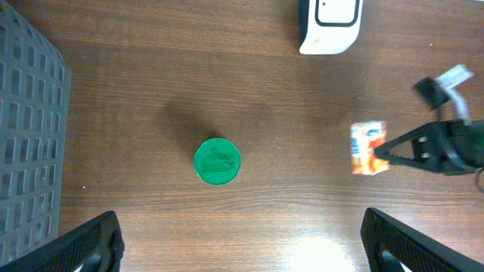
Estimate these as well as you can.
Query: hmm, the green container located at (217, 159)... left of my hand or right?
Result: Left
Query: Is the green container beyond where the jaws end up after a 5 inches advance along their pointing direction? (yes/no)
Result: Yes
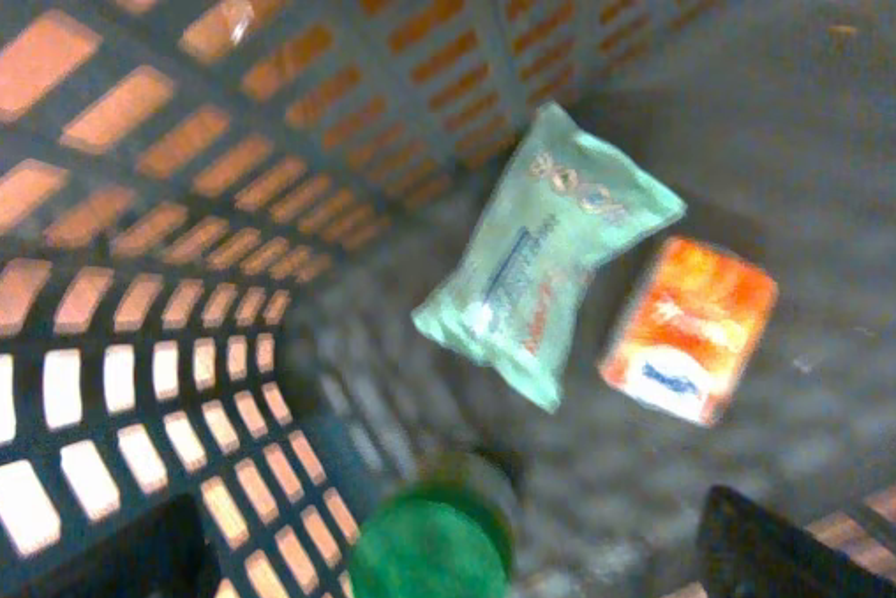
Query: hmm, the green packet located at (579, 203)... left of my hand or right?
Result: Right
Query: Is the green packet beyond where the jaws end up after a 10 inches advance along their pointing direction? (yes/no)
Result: No
